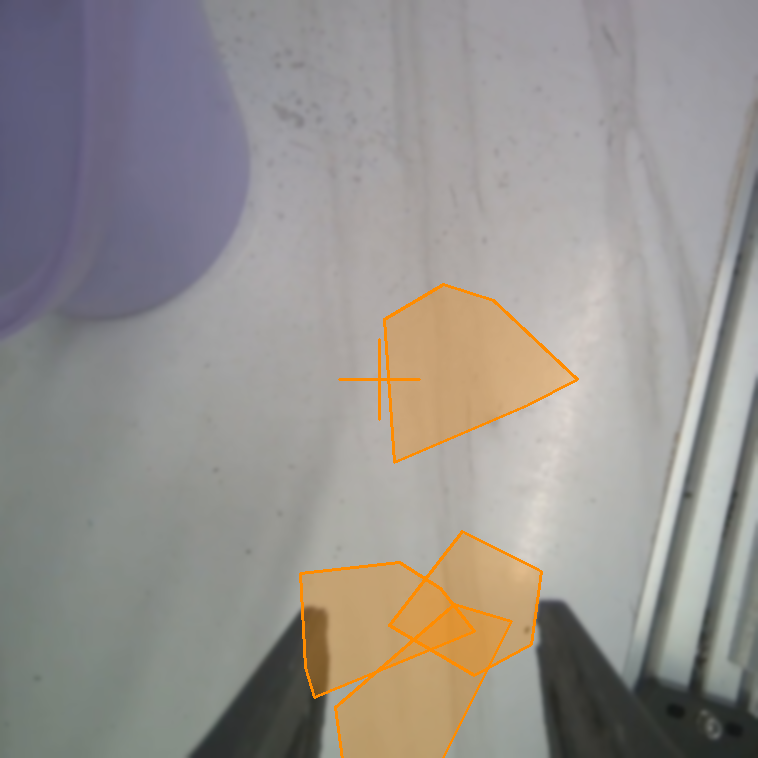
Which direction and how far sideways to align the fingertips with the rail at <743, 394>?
right 20.6cm

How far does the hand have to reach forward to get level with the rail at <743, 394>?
around 16.6cm

